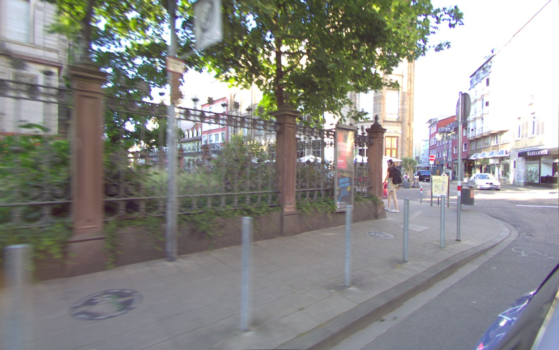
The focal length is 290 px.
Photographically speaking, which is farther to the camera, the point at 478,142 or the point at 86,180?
the point at 478,142

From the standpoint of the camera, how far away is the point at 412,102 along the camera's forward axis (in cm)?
3716

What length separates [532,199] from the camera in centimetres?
1415

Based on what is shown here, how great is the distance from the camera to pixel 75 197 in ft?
11.5

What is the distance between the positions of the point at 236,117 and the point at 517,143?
1642 inches

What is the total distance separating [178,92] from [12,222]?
2388mm

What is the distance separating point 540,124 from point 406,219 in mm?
32782

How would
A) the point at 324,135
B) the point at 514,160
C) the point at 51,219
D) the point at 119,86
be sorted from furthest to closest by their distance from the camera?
the point at 514,160
the point at 324,135
the point at 119,86
the point at 51,219

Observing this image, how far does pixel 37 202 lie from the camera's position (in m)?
3.36

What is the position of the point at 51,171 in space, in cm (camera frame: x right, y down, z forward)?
(-286, 0, 369)

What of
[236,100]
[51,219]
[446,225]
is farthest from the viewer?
[446,225]

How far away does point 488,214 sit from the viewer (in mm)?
9655

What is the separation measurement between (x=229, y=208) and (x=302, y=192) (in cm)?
226

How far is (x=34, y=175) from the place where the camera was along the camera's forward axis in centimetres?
365

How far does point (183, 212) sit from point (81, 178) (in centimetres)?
146

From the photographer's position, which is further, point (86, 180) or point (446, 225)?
point (446, 225)

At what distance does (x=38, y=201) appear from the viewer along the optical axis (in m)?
3.64

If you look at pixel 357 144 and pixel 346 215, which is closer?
pixel 346 215

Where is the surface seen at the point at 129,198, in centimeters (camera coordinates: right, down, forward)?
(-221, 38, 437)

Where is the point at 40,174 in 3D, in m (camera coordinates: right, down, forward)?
(-3.19, 0.03, 3.91)

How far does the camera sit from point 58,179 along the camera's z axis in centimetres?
350

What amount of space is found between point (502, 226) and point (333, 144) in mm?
5327

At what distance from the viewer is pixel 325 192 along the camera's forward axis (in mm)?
7326
